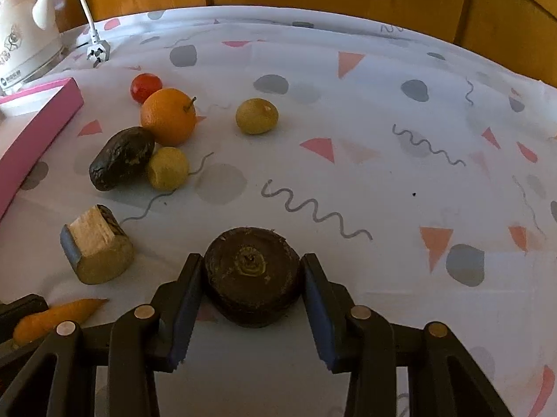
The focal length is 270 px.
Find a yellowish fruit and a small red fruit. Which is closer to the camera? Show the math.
Yellowish fruit: pixel (168, 168), depth: about 14.2 cm
Small red fruit: pixel (146, 83), depth: about 20.5 cm
Comparison: 14.2 < 20.5
Answer: yellowish fruit
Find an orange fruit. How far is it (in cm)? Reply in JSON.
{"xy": [168, 112], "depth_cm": 16.3}
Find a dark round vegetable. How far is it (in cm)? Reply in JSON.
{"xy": [253, 275], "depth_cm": 9.9}
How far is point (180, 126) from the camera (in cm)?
16.8
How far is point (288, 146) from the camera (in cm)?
17.7
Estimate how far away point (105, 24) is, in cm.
34.8
